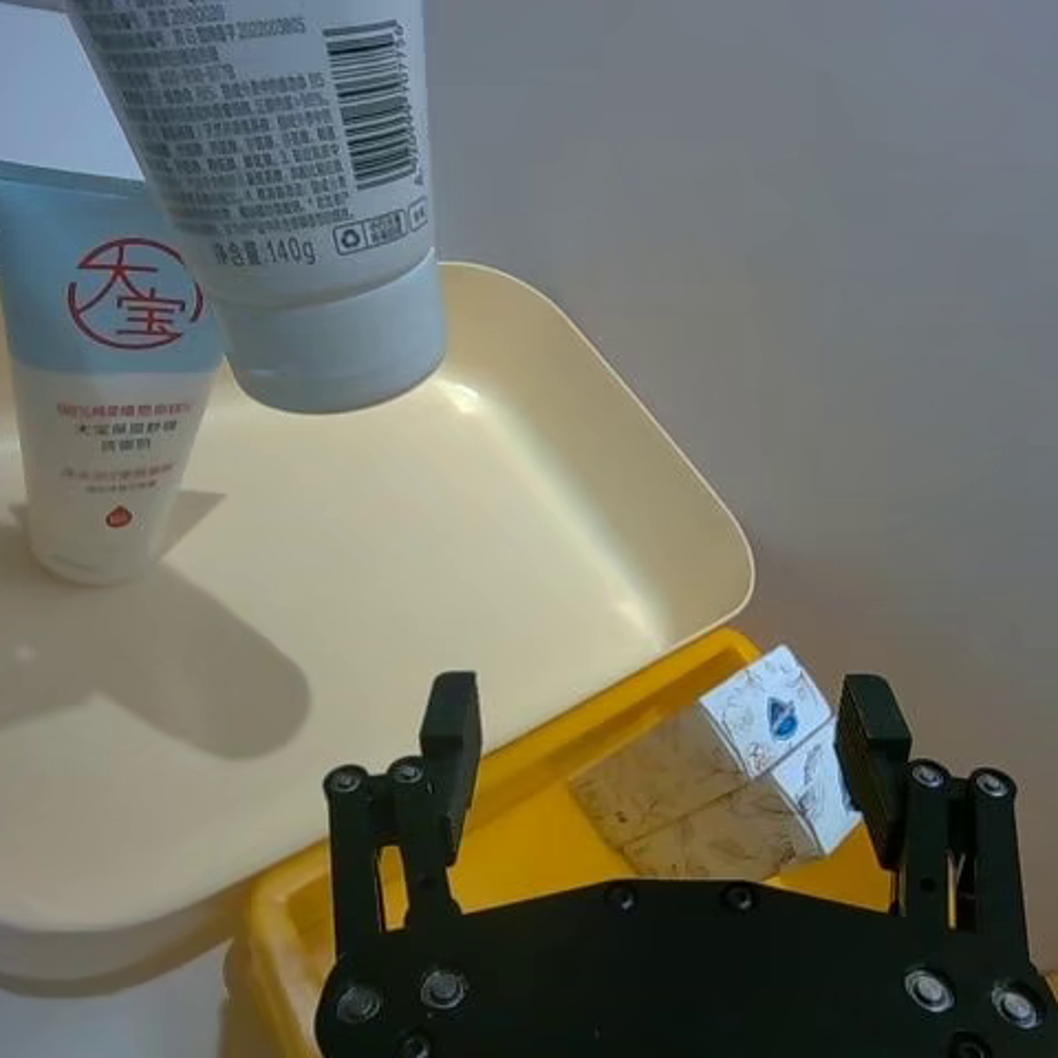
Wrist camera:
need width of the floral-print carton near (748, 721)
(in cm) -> 3.4 centimetres
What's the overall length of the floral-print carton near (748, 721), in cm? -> 11.1 centimetres
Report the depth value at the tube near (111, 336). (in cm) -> 26.8 centimetres
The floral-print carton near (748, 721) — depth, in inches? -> 12.7 inches
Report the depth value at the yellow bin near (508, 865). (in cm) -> 35.1 centimetres
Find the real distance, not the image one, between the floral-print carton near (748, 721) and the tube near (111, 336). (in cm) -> 25.1 centimetres
